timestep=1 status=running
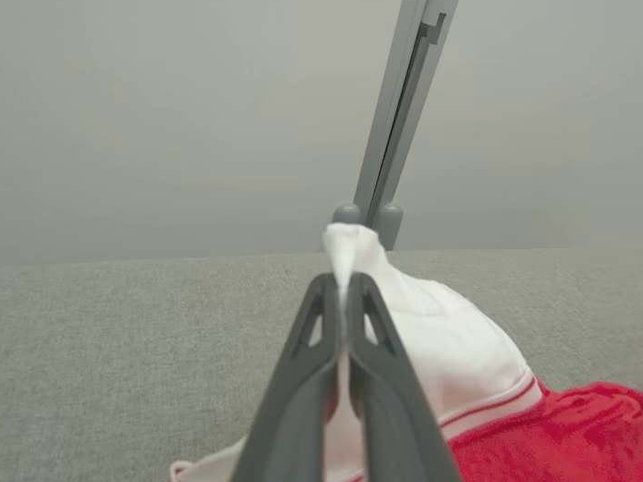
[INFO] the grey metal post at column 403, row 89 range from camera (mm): 555
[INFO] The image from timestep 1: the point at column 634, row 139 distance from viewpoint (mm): 659
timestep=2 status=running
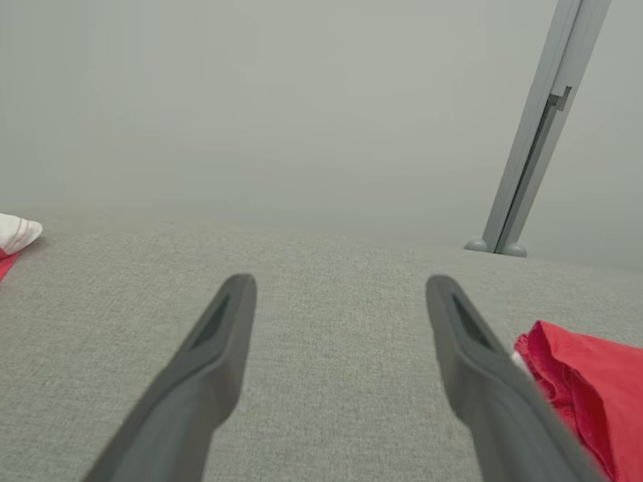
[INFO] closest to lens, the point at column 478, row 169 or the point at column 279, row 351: point at column 279, row 351
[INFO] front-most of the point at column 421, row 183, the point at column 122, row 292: point at column 122, row 292
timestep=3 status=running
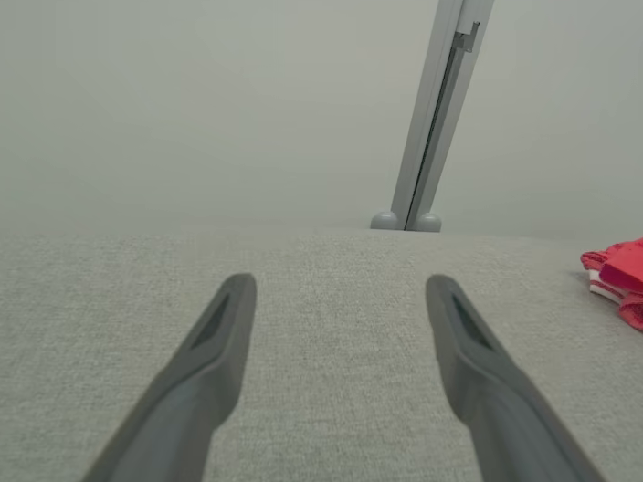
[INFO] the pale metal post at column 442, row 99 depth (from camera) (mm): 582
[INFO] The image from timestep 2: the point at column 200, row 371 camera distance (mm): 77
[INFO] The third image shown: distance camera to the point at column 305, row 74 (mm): 535
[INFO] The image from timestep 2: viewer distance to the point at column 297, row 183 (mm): 726
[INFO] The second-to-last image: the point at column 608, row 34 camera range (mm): 580
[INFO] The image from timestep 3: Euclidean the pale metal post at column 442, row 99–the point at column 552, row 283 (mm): 359
